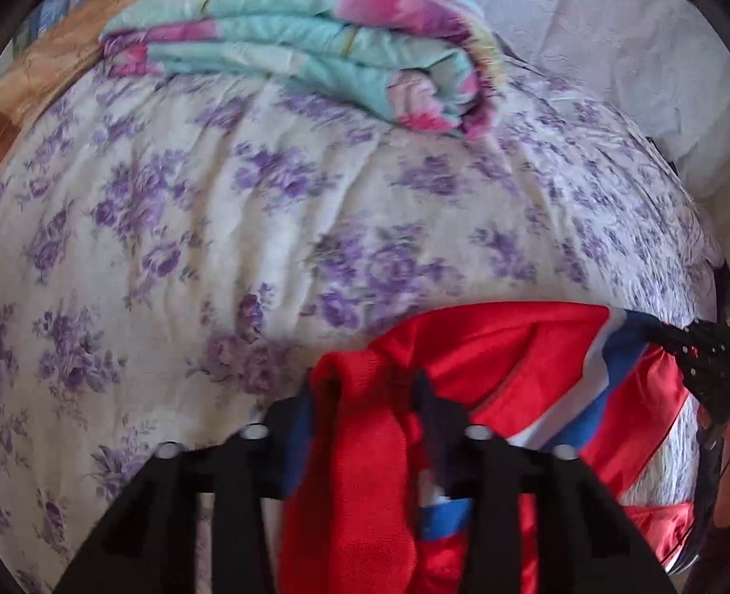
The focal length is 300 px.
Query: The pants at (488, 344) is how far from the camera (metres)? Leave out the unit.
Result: 0.140
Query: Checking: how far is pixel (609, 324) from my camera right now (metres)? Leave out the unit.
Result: 0.175
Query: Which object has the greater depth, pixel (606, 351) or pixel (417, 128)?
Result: pixel (417, 128)
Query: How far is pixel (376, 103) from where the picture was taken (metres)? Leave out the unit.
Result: 0.200
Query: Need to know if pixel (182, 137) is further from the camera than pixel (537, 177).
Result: No.
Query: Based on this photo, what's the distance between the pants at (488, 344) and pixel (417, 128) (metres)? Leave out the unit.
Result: 0.175
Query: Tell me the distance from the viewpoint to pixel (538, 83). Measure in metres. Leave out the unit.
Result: 0.383
